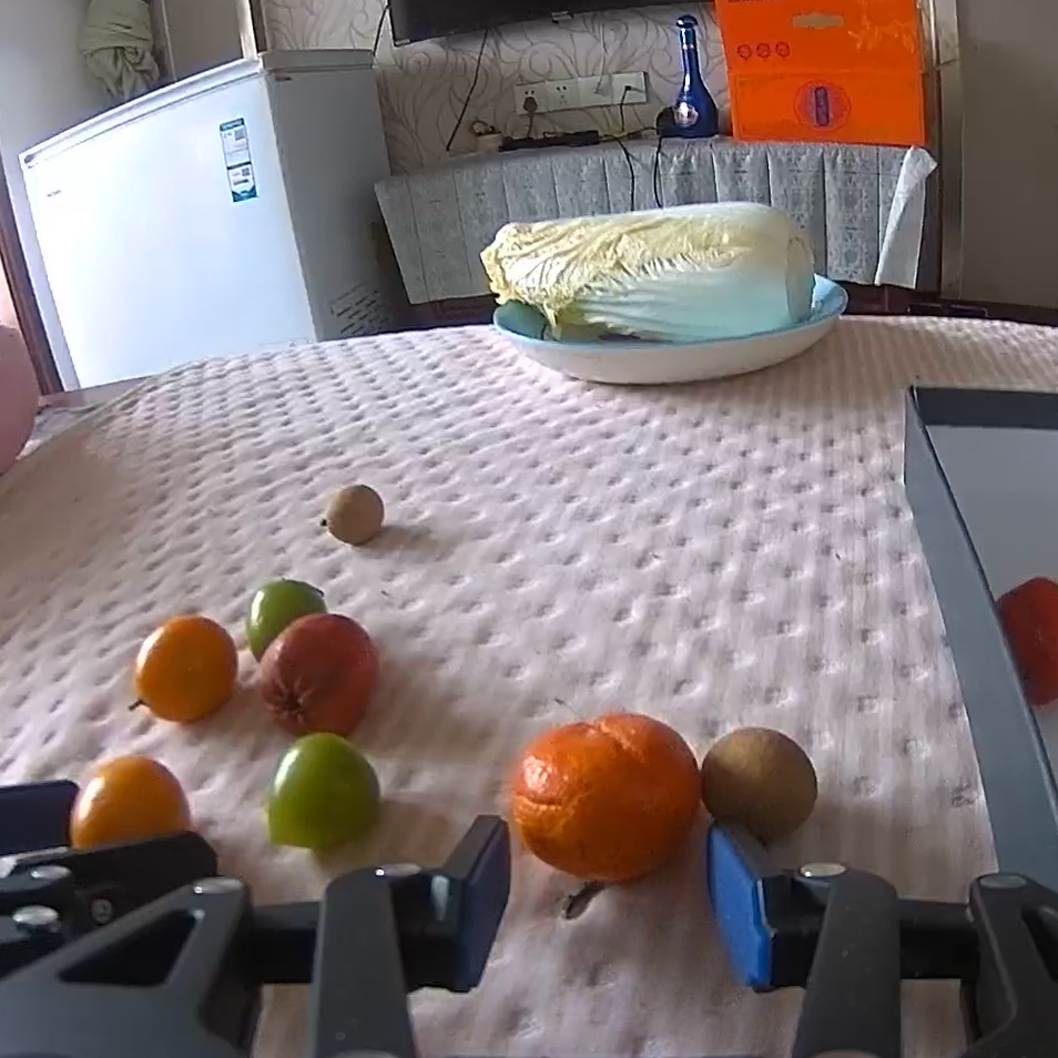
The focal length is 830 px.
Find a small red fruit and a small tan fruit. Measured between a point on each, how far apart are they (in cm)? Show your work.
Small red fruit: at (1045, 626), depth ~ 18.4 cm
Small tan fruit: at (761, 781), depth ~ 16.9 cm
Offset across the image ~ 8.3 cm
Depth offset = 18.4 - 16.9 = 1.5 cm
Distance = sqrt(offset across the image**2 + depth offset**2) = sqrt(8.3**2 + 1.5**2) = 8.4 cm
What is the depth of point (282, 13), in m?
1.723
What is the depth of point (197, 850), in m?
0.168
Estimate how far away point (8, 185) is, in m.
1.561
